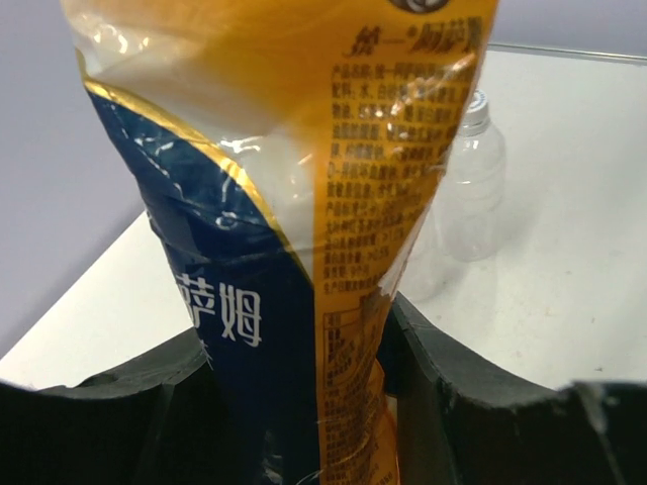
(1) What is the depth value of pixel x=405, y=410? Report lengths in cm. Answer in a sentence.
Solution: The distance between the lens and pixel x=405, y=410 is 10 cm.
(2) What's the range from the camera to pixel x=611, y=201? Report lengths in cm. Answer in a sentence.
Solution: The depth of pixel x=611, y=201 is 49 cm.
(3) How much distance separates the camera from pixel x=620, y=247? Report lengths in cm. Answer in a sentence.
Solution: The distance between the lens and pixel x=620, y=247 is 46 cm.
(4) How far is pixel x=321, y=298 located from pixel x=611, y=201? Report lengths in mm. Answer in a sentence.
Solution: The distance separating pixel x=321, y=298 and pixel x=611, y=201 is roughly 540 mm.
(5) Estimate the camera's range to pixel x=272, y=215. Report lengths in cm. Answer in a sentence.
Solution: The distance from the camera to pixel x=272, y=215 is 6 cm.
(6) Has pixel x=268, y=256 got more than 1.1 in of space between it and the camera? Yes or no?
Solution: Yes
